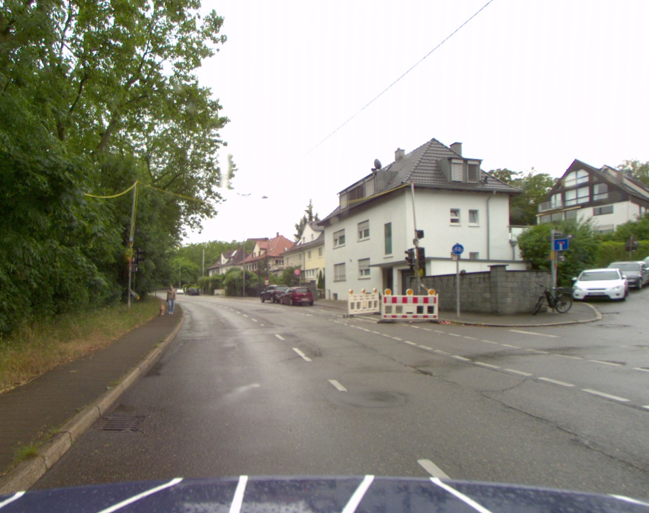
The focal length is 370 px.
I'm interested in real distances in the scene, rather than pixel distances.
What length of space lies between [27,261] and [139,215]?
444 inches

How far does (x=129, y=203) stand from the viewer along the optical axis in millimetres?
16681

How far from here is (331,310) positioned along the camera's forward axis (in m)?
23.5

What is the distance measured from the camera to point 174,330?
12228mm

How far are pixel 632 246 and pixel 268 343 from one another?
109 ft

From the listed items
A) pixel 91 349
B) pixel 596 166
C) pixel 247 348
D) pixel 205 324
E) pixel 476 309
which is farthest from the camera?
pixel 596 166

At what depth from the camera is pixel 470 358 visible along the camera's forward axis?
8.84m

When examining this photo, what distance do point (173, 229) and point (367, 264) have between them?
15.6 metres

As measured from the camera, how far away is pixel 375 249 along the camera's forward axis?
29090 mm

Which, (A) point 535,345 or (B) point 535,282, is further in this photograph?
(B) point 535,282

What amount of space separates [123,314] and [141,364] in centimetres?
783

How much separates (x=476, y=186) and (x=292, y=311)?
14.7 m

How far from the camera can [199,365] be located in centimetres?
742

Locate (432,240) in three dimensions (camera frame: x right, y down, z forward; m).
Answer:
(6.54, -0.94, 26.40)

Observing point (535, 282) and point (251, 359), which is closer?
point (251, 359)

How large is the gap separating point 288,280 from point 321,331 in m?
42.9

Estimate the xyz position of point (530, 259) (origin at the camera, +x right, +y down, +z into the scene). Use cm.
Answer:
(1131, 32, 2448)

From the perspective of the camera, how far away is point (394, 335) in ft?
41.0

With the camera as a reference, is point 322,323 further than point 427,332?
Yes

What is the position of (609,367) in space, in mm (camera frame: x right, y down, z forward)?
(5052, 2079, 7967)

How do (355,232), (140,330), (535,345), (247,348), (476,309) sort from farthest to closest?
(355,232) > (476,309) > (140,330) > (535,345) > (247,348)

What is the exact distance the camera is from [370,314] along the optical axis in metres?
18.9

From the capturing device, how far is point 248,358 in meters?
8.21
